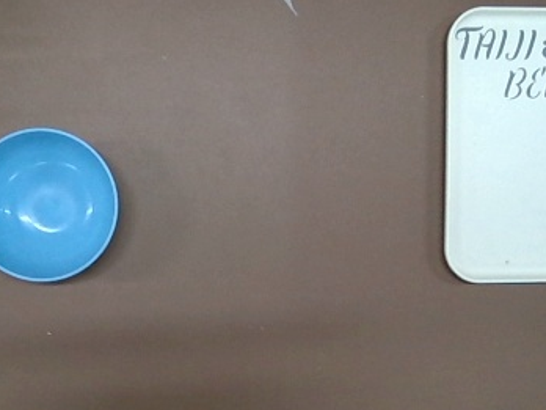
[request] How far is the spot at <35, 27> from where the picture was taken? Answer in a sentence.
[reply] The depth of the spot at <35, 27> is 55.4 cm.
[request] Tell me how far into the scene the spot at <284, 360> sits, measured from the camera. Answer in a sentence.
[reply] The spot at <284, 360> sits 59.2 cm from the camera.
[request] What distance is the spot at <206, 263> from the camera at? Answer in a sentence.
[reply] The camera sees the spot at <206, 263> at a depth of 58.0 cm.
